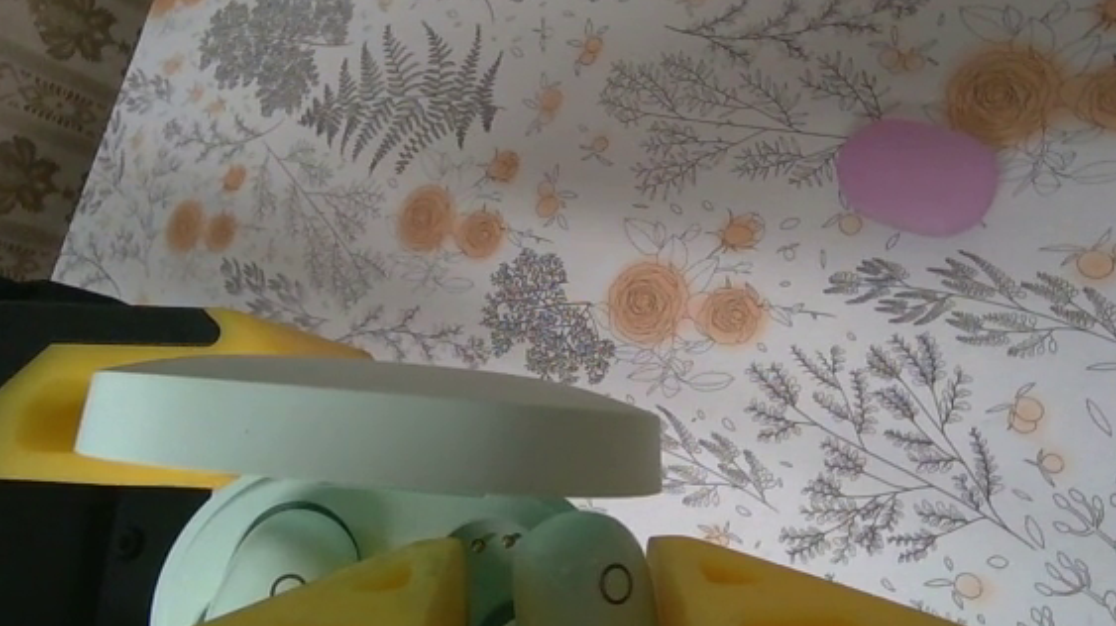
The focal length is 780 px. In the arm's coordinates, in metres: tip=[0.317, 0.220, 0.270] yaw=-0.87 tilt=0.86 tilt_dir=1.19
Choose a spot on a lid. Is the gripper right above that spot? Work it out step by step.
Lid: at (371, 424)
Going straight down, the gripper lands at: (554, 573)
Gap right in the picture: about -0.001 m
Gap up in the picture: about 0.016 m
Picture right, in the arm's axes = (cos(yaw), sin(yaw)) = (cos(-0.87), sin(-0.87)) = (0.645, -0.764)
Picture up, in the arm's axes = (-sin(yaw), cos(yaw)) = (0.764, 0.645)
Move = gap right * picture right + gap up * picture up = -0.001 * (0.645, -0.764) + 0.016 * (0.764, 0.645) = (0.012, 0.011) m
Target = tip + move = (0.317, 0.220) + (0.012, 0.011) = (0.329, 0.231) m
Distance to move = sqrt(0.012^2 + 0.011^2) = 0.016 m
Lined up (within 0.02 m)? 0.016 < 0.02, so yes
